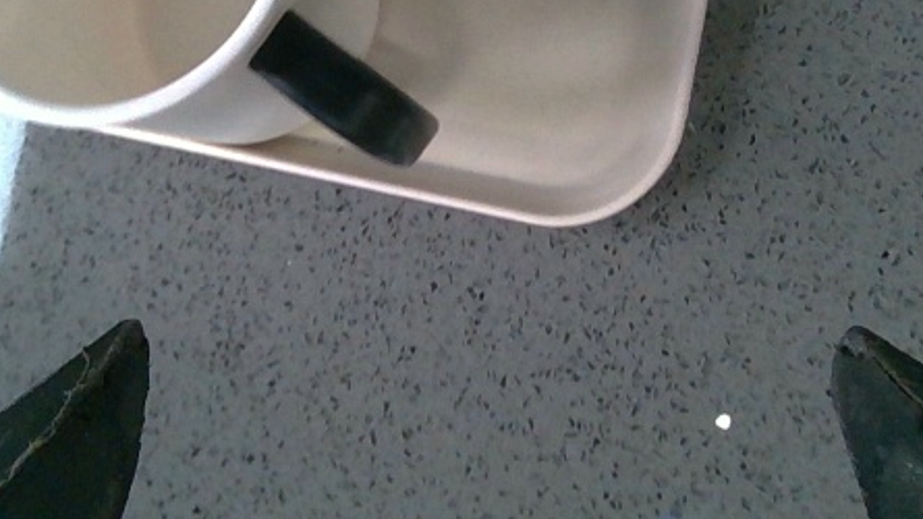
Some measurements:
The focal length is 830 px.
Is the breadth of the handle smaller than 3 cm? Return a boolean.
Answer: True
How long would the handle be if I held it up to a ruler? Measure in centimeters.
Answer: Approximately 4.5 cm.
What's the depth of the handle in this frame? Measure in centimeters.
Answer: Approximately 17.9 cm.
